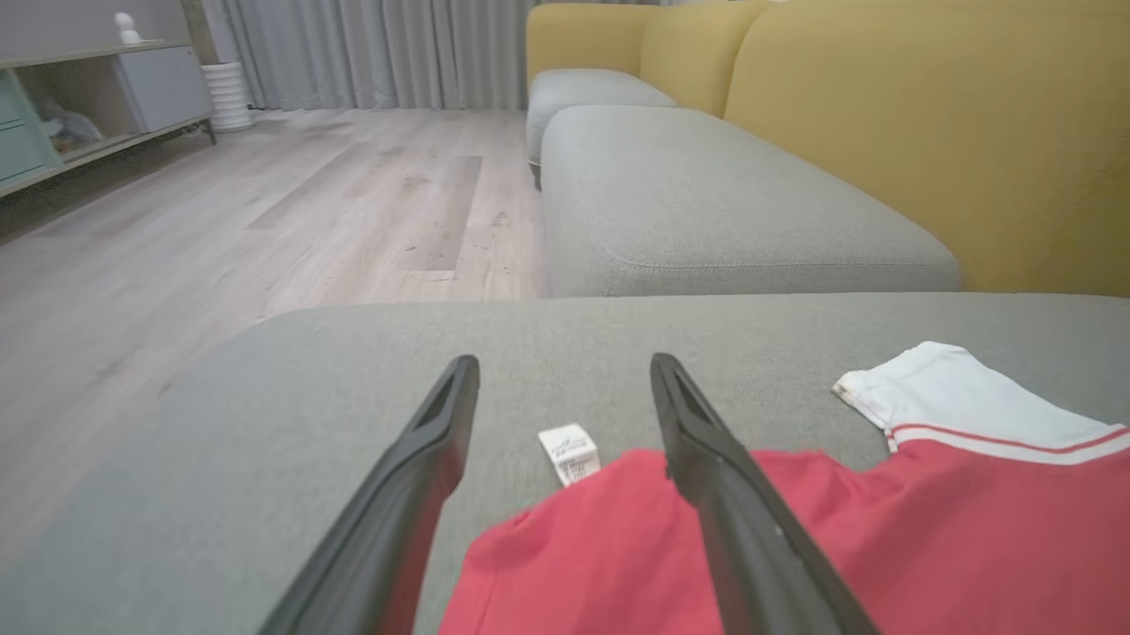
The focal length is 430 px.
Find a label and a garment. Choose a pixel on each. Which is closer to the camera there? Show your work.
Label: at (569, 451), depth ≈ 24.6 cm
Garment: at (928, 538), depth ≈ 19.9 cm
Comparison: 19.9 < 24.6
Closer: garment
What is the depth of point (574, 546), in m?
0.19
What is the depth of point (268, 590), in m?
0.19
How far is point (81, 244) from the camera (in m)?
1.28
